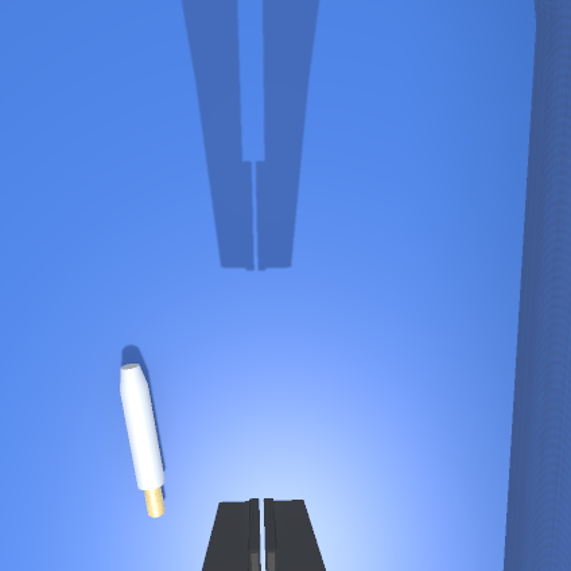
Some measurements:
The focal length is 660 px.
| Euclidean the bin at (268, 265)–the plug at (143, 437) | 6.6 cm |
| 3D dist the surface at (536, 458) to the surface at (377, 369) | 5.2 cm |
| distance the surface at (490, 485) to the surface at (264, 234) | 11.1 cm |
